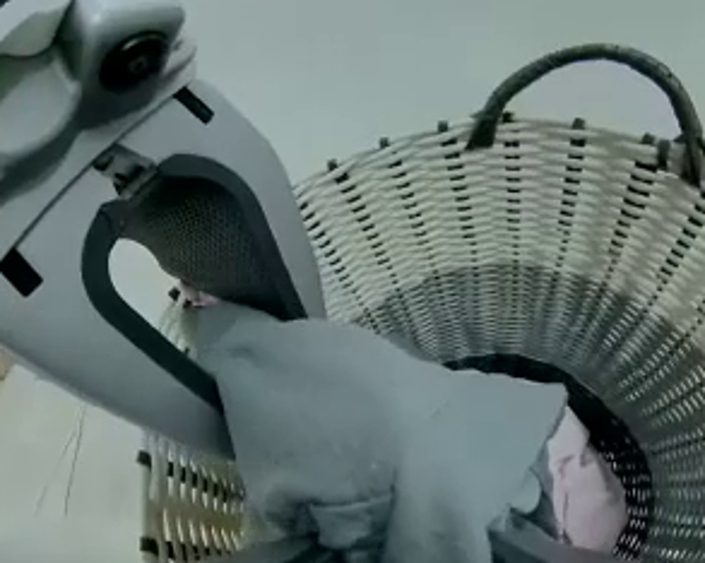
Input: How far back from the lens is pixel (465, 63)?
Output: 74.5 centimeters.
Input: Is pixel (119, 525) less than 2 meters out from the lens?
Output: Yes.
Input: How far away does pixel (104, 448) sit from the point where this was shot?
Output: 87.3 centimeters.
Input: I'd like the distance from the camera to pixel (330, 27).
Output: 76.1 centimeters.
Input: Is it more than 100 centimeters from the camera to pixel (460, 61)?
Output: No.
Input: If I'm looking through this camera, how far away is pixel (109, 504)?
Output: 76.9 centimeters.
